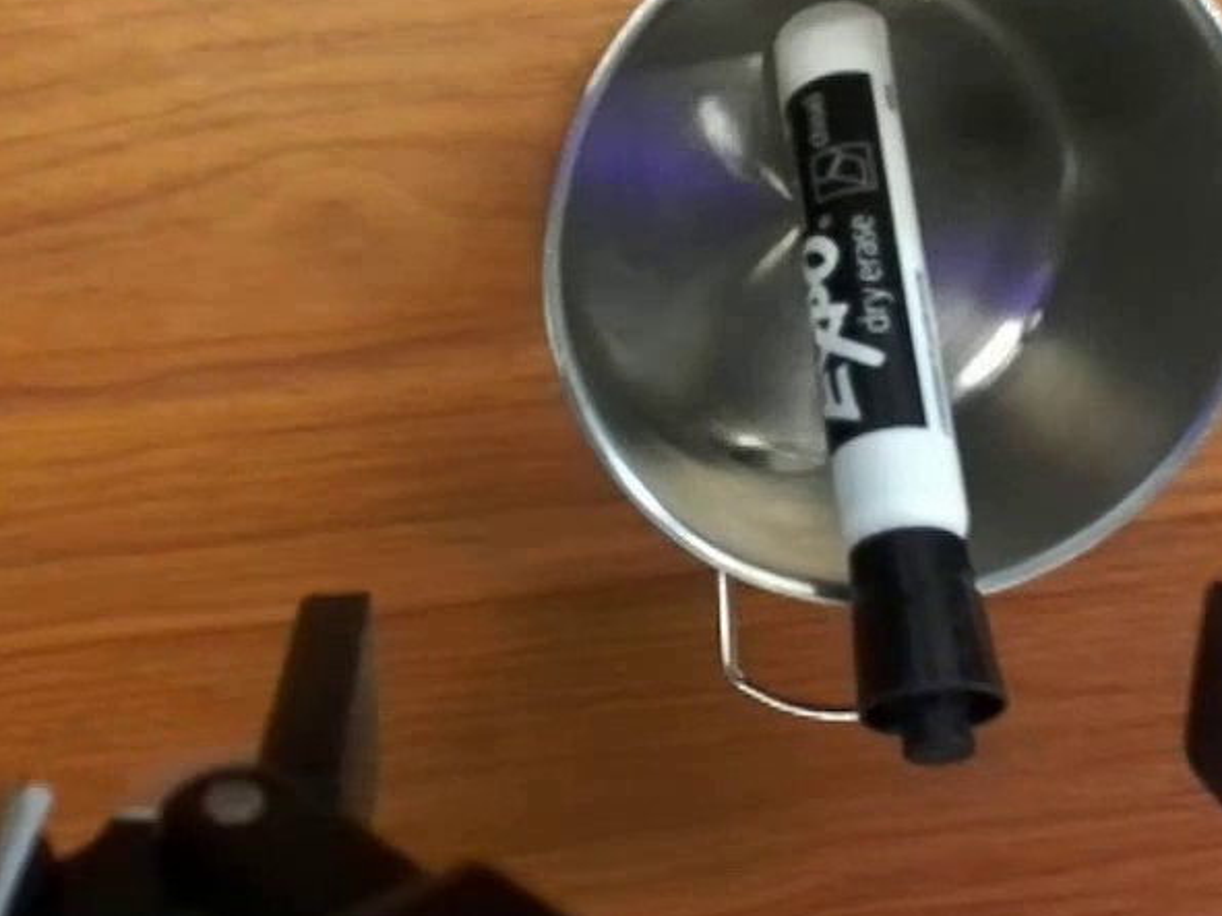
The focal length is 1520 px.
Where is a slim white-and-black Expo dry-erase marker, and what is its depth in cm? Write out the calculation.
Location: (871, 259)
Opposite edges: (820, 393), (949, 376)
Apparent size = √((949 − 820)² + (393 − 376)²) = 130 px
Real size ≈ 1.9 cm
Depth = focal length × real size / apparent size = 1520 × 1.9 / 130 = 22.2 cm
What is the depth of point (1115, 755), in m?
0.30
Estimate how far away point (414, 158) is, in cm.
27.2
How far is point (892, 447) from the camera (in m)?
0.22
